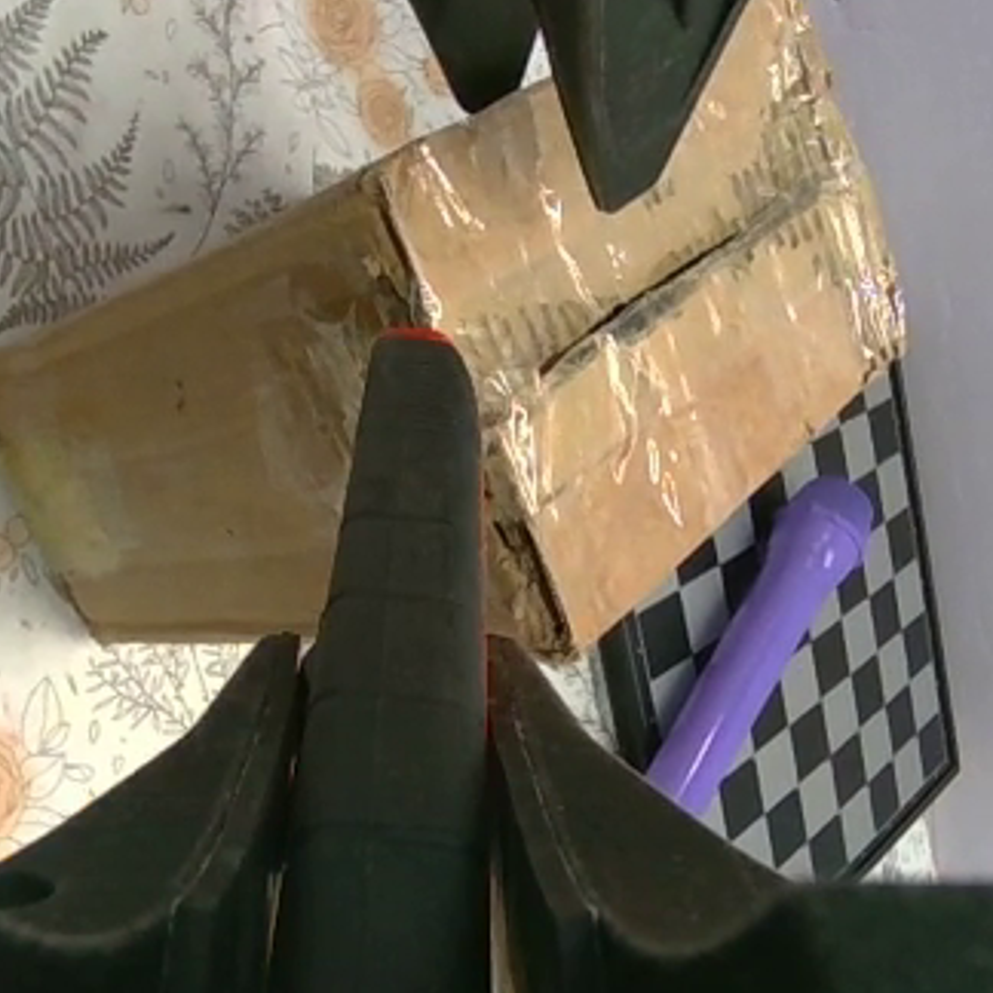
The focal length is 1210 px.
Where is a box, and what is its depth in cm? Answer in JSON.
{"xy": [654, 347], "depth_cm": 26.1}
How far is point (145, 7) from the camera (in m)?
0.427
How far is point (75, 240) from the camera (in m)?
0.409
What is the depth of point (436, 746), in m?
0.112
